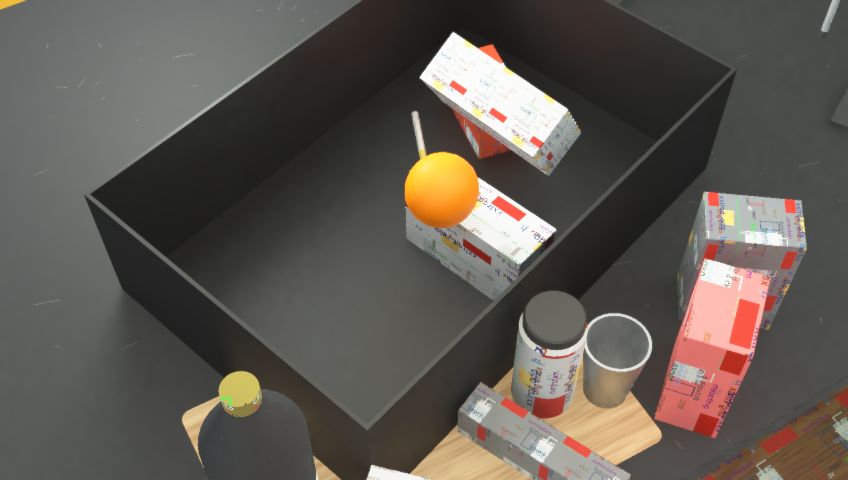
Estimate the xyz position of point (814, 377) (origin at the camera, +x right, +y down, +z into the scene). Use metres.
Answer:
(0.421, 0.148, 1.148)

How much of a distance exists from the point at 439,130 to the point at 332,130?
13.7 cm

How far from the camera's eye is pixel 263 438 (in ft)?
2.656

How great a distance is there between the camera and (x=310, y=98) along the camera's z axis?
1.294 meters

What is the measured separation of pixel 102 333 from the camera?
1.185m

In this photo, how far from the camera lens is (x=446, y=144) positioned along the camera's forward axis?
1.350 meters

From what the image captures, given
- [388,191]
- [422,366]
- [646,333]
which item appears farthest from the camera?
[388,191]

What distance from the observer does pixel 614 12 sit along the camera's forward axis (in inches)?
49.76

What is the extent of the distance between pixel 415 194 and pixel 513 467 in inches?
11.68

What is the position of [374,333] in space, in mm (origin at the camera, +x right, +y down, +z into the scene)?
(-55, 104, 1180)

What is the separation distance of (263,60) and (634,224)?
563mm

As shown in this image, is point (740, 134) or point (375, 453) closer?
point (375, 453)

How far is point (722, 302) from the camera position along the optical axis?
1.010 m

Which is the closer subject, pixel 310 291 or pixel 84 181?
pixel 310 291

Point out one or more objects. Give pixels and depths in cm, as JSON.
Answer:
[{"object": "box", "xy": [713, 347], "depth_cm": 98.4}]

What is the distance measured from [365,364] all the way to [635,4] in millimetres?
696

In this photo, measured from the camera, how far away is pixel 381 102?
4.578 ft

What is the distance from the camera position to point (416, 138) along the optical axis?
1.350 m
